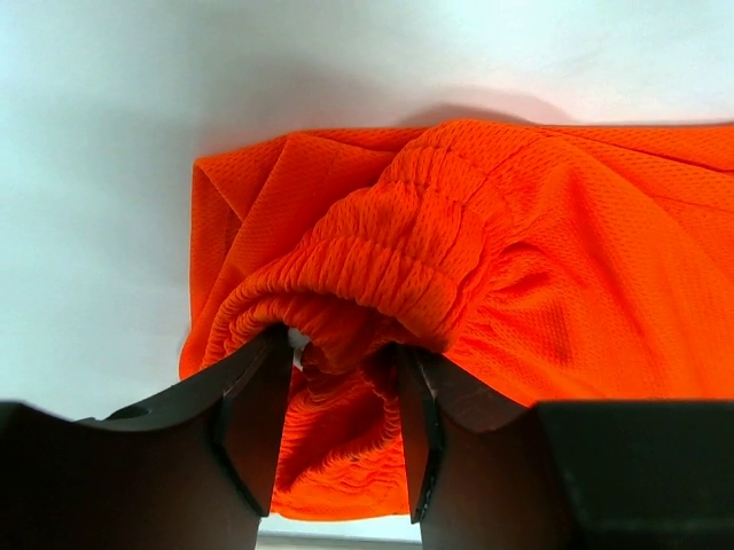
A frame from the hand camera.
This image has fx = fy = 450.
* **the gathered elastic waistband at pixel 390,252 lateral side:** Right
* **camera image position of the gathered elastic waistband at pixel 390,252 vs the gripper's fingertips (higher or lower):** Higher
